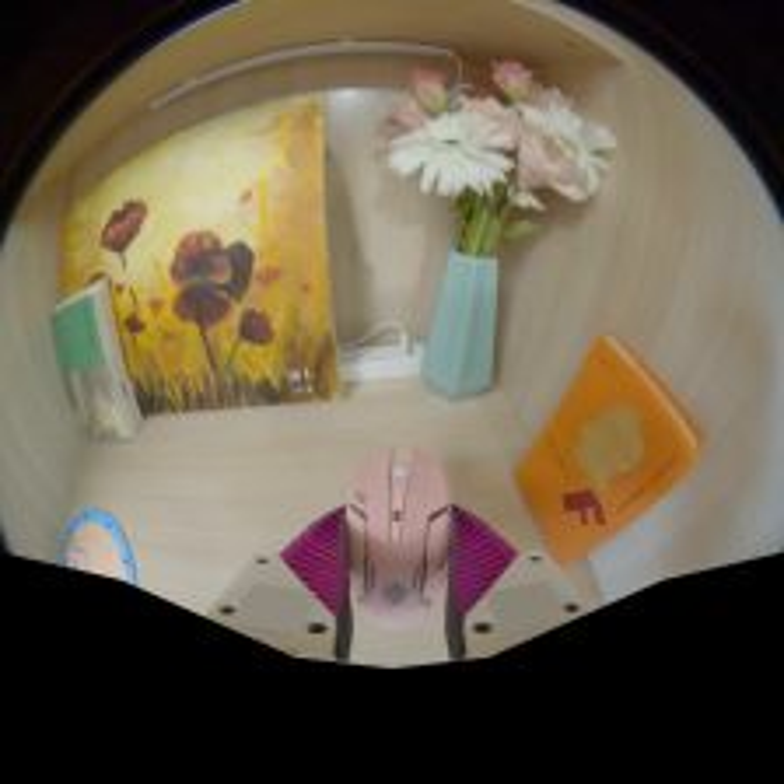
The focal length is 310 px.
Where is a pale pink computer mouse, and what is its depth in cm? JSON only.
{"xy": [383, 551], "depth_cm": 12.6}
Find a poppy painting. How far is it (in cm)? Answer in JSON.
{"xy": [211, 243], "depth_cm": 27.5}
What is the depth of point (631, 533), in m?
0.185
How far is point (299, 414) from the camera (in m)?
0.391
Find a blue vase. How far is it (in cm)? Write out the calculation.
Pixel: (460, 362)
Edges: (431, 325), (494, 329)
Apparent size = √((494 − 431)² + (329 − 325)²) = 63 px
True size ≈ 7.4 cm
Distance = focal length × true size ÷ apparent size = 310 × 7.4 ÷ 63 = 36.4 cm
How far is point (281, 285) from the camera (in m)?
0.317
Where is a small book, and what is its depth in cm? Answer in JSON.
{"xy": [617, 439], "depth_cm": 18.5}
